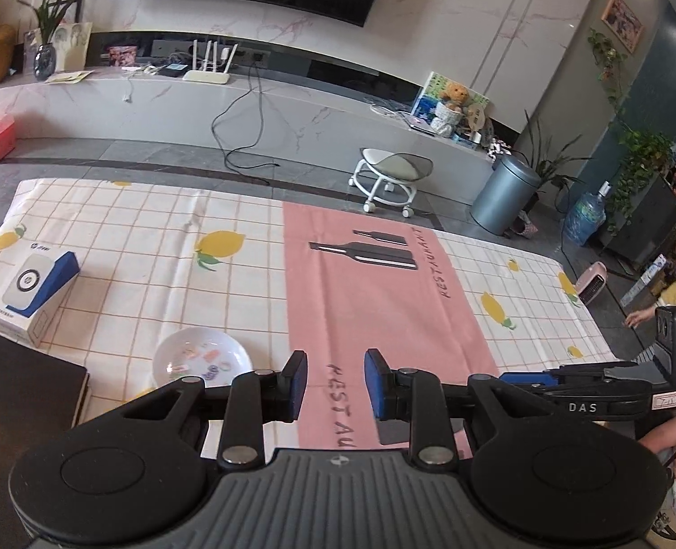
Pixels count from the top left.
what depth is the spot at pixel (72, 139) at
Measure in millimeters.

It's 1074 mm away.

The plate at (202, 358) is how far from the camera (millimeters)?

That's 293 mm.

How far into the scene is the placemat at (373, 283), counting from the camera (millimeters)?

Estimated at 449 mm.

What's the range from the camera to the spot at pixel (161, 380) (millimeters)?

Around 255 mm.

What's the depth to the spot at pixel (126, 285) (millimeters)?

The spot at pixel (126, 285) sits about 318 mm away.

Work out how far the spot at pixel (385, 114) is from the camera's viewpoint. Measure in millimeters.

About 1442 mm.

